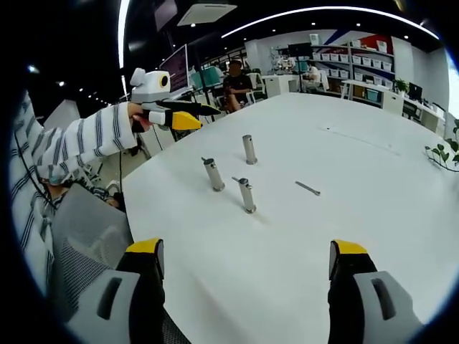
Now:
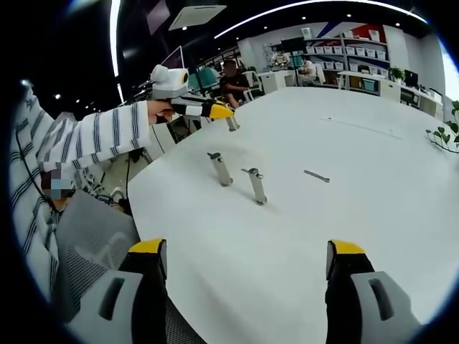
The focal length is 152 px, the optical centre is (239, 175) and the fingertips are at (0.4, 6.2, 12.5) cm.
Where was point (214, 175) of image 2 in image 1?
[207, 179]
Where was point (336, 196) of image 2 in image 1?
[326, 208]
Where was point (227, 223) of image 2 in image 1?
[216, 229]
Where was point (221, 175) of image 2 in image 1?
[214, 181]
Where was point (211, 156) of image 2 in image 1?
[204, 161]
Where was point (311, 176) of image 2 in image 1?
[302, 188]
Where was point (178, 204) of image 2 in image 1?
[170, 206]
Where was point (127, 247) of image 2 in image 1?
[122, 244]
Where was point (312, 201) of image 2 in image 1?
[301, 213]
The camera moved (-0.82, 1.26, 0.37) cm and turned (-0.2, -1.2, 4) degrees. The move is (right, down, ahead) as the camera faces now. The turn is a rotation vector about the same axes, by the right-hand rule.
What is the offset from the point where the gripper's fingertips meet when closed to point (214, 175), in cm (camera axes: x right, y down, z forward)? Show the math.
In image 1: (207, 179)
Lens distortion: small
Corrected for the turn = (207, 179) rotated by (0.2, 1.2, -4) degrees = (211, 181)
Disparity in y = 181 - 175 = 6 px, too small to triangulate
Depth: about 33.5 cm
Right of the camera = (x - centre x) * depth / focal length = (214 - 239) * 33.5 / 152 = -5.5 cm
Down from the camera = (y - centre y) * depth / focal length = (175 - 175) * 33.5 / 152 = 0.0 cm
From the fingertips = (right, down, depth) - fingertips = (-5.5, 0.0, 33.5) - (0.4, 6.2, 12.5) = (-5.9, -6.2, 21.0) cm
Between the fingers? no
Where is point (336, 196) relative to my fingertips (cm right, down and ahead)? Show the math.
In image 1: (326, 208)
Lens distortion: too large to triangulate
Depth: about 20.2 cm
Right of the camera: about 15.1 cm
Down from the camera: about 3.2 cm
From the fingertips = (right, down, depth) - fingertips = (15.1, 3.2, 20.2) - (0.4, 6.2, 12.5) = (14.7, -3.0, 7.7) cm
Between the fingers? no
